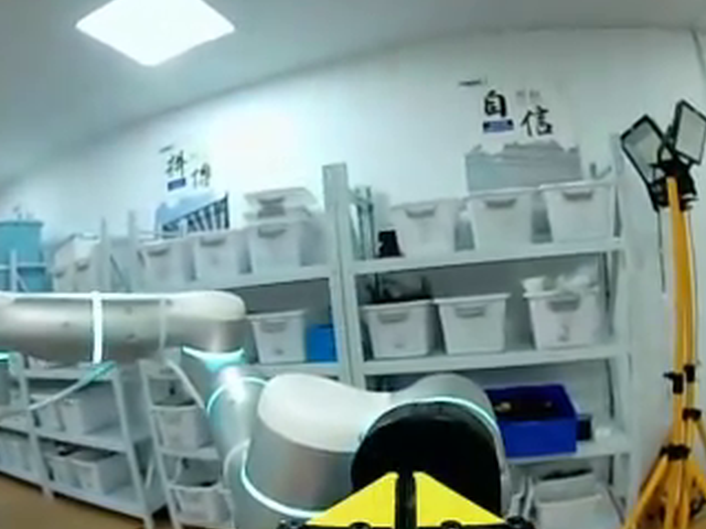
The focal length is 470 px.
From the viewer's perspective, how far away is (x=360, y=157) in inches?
98.06

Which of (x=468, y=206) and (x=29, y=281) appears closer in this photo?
(x=468, y=206)

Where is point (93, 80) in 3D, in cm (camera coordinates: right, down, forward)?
(-159.5, -114.0, 236.3)

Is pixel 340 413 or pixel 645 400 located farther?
pixel 645 400

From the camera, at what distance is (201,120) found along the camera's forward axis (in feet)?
9.333

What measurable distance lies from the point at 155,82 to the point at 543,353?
2643mm

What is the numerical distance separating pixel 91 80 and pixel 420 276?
2.282 m

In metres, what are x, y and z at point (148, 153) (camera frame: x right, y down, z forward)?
(-1.431, -0.793, 2.976)

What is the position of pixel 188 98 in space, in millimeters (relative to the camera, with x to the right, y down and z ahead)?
(-1113, -1121, 2850)

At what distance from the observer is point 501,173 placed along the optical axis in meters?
2.254

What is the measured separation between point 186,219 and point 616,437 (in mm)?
2653

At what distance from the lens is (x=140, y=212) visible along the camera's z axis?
2.964 meters

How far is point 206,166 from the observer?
2.804 meters

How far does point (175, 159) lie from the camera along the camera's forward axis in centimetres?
289.1

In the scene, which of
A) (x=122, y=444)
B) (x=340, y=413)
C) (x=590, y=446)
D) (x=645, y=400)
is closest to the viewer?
(x=340, y=413)

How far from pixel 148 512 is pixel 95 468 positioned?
509 millimetres

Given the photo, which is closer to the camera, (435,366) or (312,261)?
(435,366)

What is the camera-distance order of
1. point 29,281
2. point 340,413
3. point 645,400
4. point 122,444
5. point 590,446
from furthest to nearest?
point 29,281 → point 122,444 → point 645,400 → point 590,446 → point 340,413

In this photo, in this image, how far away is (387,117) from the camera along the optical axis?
8.067 ft

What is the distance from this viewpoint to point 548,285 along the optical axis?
1.657 meters

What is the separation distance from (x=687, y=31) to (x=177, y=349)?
2.945 meters

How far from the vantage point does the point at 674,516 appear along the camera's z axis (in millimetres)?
1392

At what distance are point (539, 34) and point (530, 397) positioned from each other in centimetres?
196.3
